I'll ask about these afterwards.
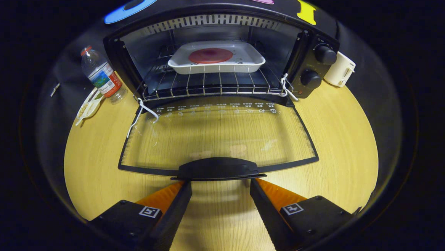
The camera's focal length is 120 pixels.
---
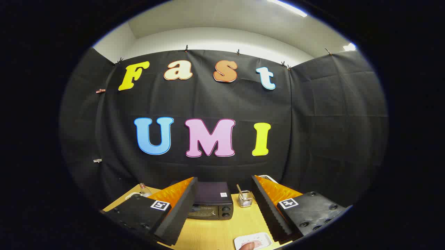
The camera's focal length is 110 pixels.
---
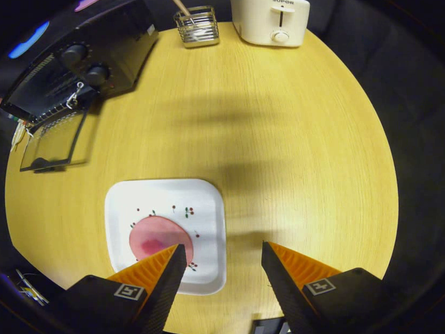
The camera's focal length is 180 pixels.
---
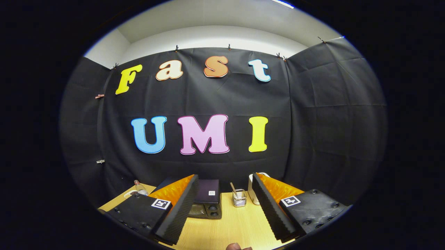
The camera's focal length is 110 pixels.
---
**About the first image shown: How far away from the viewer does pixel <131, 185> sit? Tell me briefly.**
About 135 mm.

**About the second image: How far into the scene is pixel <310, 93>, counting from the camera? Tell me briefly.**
Roughly 805 mm from the viewpoint.

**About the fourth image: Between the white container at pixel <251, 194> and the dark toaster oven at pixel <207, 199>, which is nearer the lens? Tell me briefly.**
The dark toaster oven is closest.

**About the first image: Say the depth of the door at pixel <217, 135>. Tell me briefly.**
About 182 mm.

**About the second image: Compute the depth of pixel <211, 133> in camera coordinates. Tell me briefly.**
The depth is 804 mm.

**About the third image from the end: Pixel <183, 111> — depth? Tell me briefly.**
Pixel <183, 111> sits about 765 mm away.

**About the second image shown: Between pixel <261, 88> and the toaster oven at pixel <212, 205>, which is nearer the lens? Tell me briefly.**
The toaster oven at pixel <212, 205> is closest.

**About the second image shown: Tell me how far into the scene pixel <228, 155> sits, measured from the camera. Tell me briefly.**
I'd estimate 826 mm.

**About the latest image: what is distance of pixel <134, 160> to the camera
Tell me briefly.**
That's 697 mm.

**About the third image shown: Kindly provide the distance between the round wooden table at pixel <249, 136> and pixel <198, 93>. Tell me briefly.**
Approximately 102 mm.

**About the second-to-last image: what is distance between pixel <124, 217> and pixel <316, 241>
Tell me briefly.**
241 mm or so.

